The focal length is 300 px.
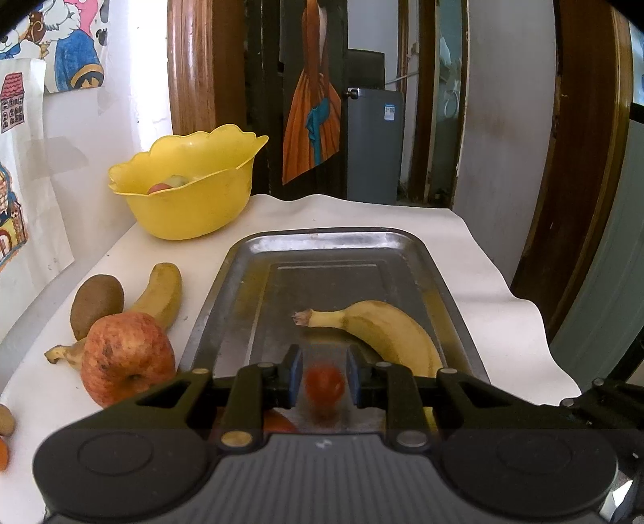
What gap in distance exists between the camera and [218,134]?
399 mm

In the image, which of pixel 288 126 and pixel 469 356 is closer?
pixel 469 356

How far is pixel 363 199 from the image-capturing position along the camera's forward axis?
183.1cm

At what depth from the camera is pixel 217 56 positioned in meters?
0.356

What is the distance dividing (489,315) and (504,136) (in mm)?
1085

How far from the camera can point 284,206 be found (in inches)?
16.86

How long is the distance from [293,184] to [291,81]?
1.040 feet

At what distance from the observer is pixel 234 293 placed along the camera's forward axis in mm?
261

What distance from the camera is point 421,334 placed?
0.180 meters

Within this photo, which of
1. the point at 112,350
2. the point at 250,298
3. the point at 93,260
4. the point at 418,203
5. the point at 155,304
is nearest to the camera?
the point at 112,350

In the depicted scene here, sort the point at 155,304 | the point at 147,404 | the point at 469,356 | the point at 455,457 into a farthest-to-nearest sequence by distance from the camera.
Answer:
the point at 155,304 → the point at 469,356 → the point at 147,404 → the point at 455,457

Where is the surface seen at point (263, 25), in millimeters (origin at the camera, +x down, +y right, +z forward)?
(-583, -142, 490)

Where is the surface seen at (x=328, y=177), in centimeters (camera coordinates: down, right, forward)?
(-42.0, 1.3, 119.1)

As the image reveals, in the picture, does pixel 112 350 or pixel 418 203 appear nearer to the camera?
pixel 112 350

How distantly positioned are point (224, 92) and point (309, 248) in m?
0.339

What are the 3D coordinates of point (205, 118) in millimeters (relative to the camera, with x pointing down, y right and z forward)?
(-252, -189, 391)

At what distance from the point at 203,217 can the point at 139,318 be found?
0.643 feet

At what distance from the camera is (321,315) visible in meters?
0.222

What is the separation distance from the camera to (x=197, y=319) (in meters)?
0.216

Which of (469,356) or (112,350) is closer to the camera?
(112,350)

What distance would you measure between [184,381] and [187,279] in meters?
0.224

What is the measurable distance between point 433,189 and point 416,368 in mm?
2328

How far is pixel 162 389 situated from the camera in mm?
78
